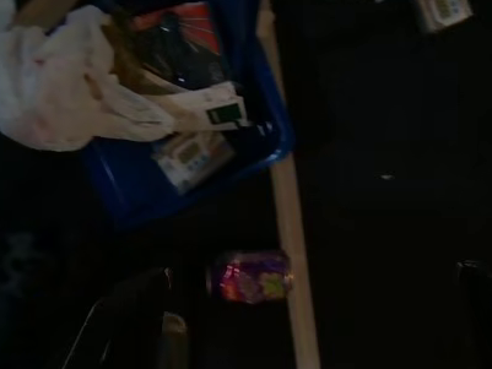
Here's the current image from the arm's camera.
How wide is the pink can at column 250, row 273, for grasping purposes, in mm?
56
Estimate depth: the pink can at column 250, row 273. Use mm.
535
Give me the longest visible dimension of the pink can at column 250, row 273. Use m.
0.092
